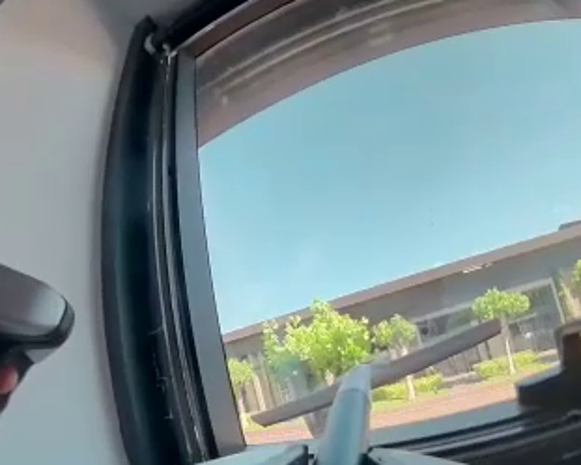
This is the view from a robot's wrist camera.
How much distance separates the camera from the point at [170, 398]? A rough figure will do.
~10 in
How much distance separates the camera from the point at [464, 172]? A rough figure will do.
~13 in
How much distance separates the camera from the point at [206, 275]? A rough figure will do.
~15 in
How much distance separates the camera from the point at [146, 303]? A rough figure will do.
~12 in
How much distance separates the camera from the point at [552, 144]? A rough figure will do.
~11 in
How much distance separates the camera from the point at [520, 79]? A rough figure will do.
~13 in
